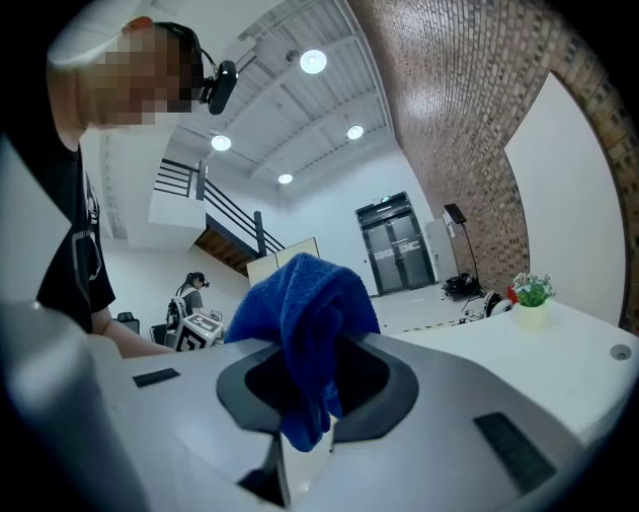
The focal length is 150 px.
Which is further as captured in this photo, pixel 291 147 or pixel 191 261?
pixel 291 147

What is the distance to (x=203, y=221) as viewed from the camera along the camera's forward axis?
2.565 meters

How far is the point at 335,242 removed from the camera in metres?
5.759

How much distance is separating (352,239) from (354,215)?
90.5 cm

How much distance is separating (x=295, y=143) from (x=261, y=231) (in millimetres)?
3464

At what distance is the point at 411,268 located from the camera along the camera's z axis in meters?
4.578

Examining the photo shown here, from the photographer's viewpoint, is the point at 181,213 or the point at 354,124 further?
the point at 354,124

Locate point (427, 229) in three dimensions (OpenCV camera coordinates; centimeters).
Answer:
(292.0, -70.5, 357.2)

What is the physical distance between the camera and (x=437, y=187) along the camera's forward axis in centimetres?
287.5

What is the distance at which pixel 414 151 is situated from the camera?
332.4cm

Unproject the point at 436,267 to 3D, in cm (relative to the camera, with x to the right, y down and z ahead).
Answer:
(315.2, 30.8, 349.7)

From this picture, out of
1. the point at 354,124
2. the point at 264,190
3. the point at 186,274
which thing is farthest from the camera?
the point at 264,190

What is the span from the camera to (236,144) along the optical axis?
415.0 cm

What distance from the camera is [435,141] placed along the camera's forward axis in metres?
1.984

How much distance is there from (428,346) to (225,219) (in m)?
4.431

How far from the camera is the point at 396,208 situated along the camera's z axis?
477.4 centimetres

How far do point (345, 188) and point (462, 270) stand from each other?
4687mm

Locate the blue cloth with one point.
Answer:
(302, 303)
